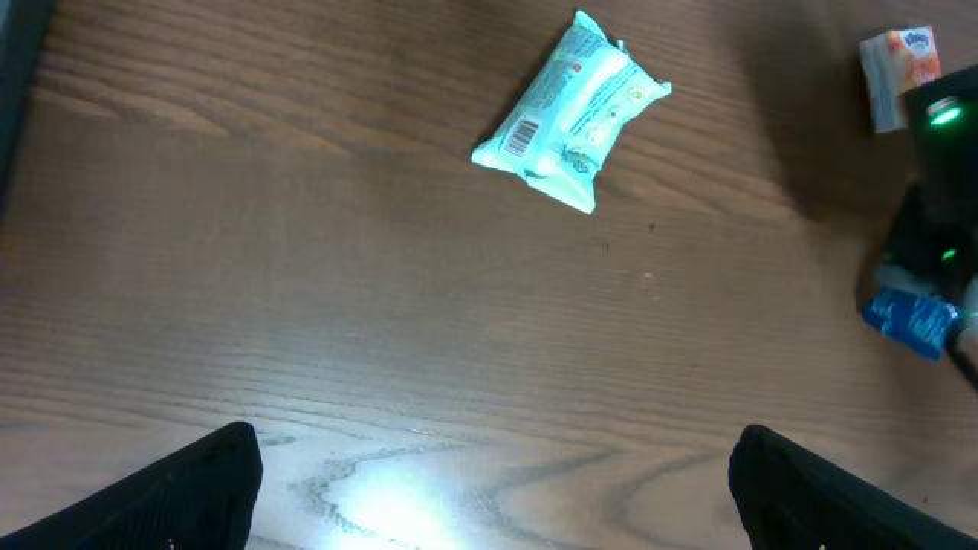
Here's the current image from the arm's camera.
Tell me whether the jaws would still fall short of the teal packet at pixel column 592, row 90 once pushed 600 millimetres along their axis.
nope
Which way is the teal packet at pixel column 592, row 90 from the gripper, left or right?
Should be right.
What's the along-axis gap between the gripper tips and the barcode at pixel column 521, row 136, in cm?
Looks like 24.6 centimetres.
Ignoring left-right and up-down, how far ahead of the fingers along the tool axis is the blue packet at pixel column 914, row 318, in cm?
Approx. 24.2 centimetres.
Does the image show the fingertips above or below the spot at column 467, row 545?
The fingertips appear above the spot at column 467, row 545 in the image.
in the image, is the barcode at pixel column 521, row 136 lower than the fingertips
Nope.
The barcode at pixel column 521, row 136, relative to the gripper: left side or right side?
From what I can see, right.
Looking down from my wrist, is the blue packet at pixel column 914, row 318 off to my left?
nope
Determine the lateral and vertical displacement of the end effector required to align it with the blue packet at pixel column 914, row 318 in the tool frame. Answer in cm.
Shift 31.1 centimetres right and 11.5 centimetres down.
